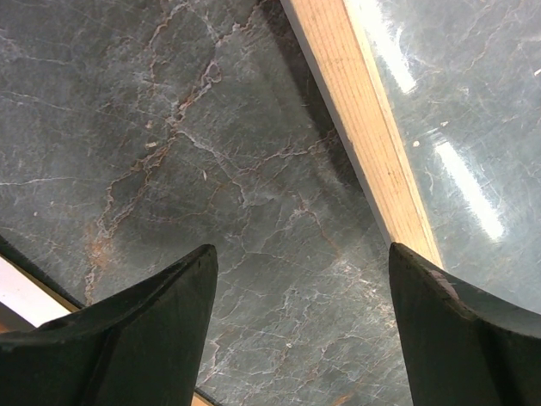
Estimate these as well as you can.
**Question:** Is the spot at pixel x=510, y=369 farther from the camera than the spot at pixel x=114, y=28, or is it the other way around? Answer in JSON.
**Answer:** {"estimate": "spot at pixel x=114, y=28"}

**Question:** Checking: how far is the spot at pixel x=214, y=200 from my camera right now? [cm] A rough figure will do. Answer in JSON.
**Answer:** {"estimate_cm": 15}

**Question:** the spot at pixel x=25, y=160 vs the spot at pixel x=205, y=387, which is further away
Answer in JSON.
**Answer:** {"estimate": "spot at pixel x=205, y=387"}

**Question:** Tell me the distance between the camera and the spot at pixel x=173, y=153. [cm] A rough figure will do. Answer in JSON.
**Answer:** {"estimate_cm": 14}

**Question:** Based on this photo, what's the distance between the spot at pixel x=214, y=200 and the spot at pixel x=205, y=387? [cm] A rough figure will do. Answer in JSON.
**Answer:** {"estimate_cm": 12}

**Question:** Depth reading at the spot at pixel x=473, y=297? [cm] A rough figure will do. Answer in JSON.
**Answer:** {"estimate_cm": 9}

